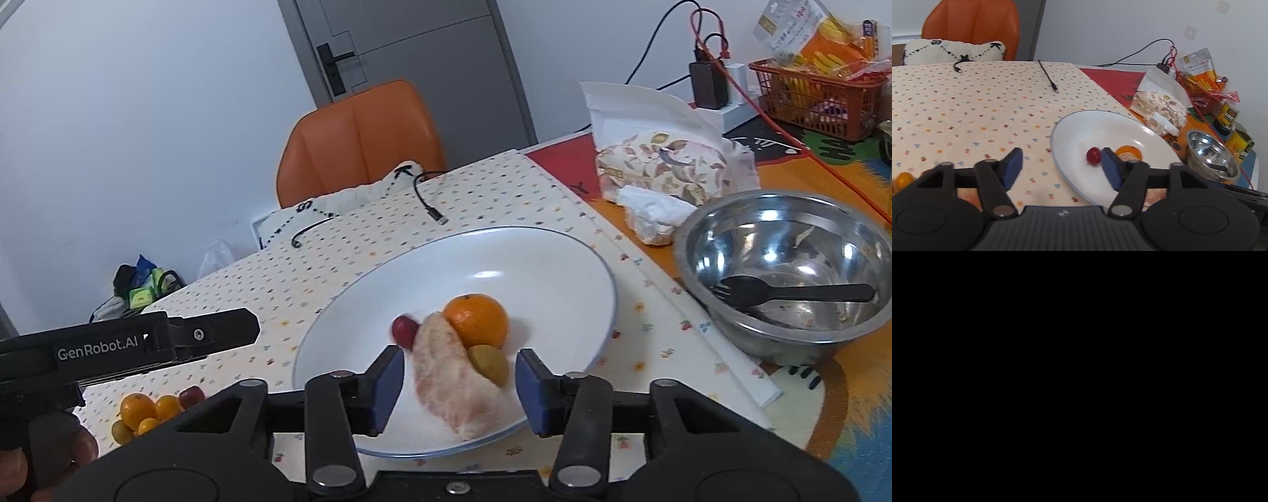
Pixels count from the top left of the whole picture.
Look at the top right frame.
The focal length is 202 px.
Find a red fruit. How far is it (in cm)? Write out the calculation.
Pixel: (1093, 155)
Opposite edges: (1093, 146), (1093, 166)
Size in pixels = 166 - 146 = 20 px
Actual size ≈ 2.7 cm
Distance from the camera = focal length × actual size / size in pixels = 202 × 2.7 / 20 = 27.3 cm
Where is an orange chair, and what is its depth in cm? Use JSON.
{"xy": [973, 25], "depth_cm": 82.7}
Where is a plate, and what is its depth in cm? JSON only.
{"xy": [1092, 123], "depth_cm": 32.7}
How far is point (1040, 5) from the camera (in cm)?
167.3
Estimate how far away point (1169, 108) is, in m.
0.410
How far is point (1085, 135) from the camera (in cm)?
31.2
